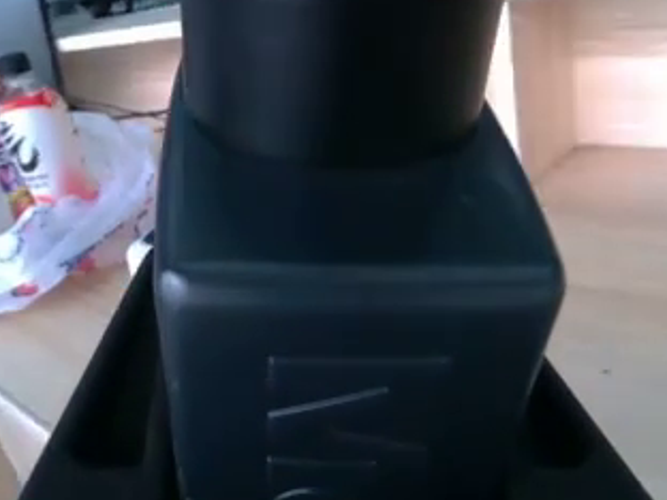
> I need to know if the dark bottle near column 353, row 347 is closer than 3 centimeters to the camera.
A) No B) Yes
A) No
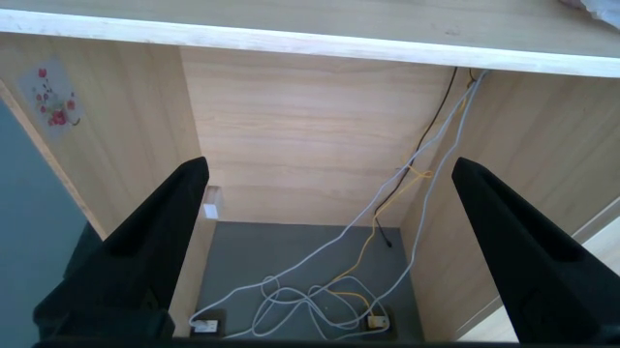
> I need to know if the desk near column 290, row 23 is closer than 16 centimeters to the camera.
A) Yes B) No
B) No
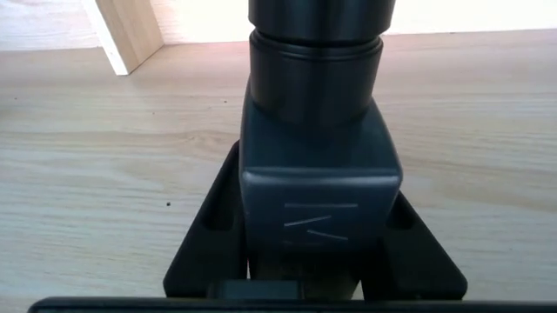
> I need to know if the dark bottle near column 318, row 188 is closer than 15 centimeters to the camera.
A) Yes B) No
A) Yes
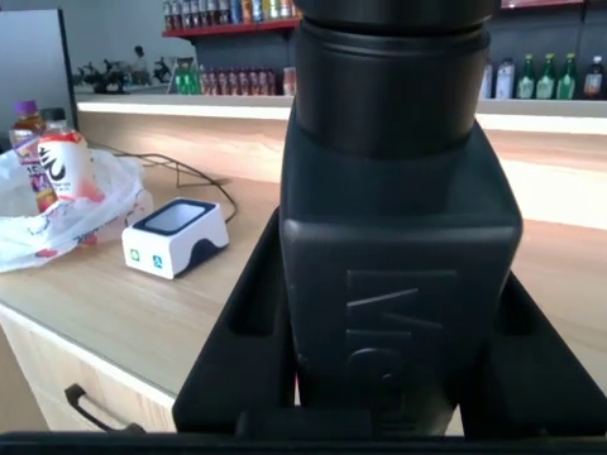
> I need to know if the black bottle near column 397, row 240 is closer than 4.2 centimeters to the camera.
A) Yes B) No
B) No
